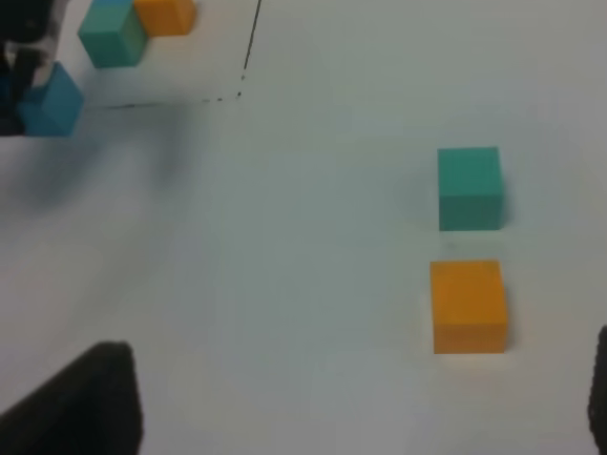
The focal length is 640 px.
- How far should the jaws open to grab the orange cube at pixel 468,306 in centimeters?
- 4.0 cm
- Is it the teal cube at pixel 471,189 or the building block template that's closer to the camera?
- the teal cube
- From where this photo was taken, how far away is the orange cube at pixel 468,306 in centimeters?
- 34.8 cm
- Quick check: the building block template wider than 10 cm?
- nope
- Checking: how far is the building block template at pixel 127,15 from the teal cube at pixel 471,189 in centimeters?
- 32.6 cm
